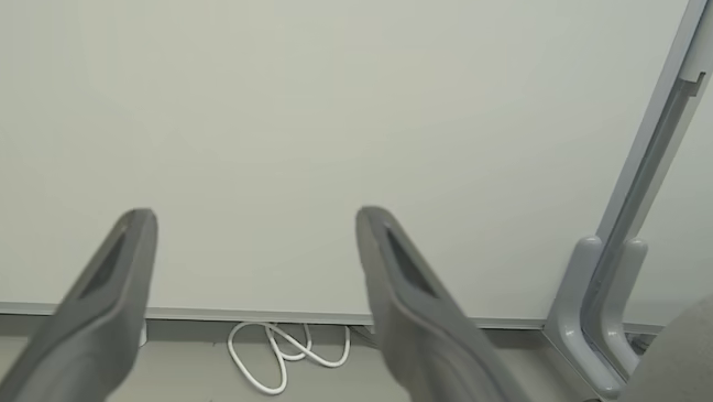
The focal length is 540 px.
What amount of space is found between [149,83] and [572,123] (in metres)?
0.572

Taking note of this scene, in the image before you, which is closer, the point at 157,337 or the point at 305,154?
the point at 305,154

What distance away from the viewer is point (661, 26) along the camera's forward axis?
74.9 cm

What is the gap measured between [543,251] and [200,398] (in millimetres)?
560

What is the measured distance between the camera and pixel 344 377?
33.50 inches

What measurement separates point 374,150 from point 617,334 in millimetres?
539

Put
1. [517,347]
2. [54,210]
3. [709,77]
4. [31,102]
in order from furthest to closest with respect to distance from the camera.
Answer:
[517,347], [709,77], [54,210], [31,102]

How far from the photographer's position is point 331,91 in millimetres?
690

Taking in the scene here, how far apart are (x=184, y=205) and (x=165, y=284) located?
13.3 cm

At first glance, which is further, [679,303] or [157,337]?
[679,303]

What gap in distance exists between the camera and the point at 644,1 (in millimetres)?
727

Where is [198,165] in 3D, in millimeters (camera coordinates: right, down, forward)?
(-209, -47, 696)

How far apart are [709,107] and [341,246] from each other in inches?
21.75

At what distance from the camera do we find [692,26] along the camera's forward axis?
0.762 metres

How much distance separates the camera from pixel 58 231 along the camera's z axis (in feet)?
2.279

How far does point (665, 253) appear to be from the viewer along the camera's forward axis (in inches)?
36.96

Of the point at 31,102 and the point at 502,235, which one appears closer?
the point at 31,102

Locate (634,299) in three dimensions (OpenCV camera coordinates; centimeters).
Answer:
(46.0, 16.3, 97.6)

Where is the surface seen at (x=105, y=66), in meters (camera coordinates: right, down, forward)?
(-0.302, -0.163, 0.610)

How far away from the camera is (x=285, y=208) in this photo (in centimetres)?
75.2

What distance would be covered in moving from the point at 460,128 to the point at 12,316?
0.758 m

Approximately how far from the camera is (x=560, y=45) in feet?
2.395

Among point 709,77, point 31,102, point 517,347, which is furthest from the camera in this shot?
point 517,347
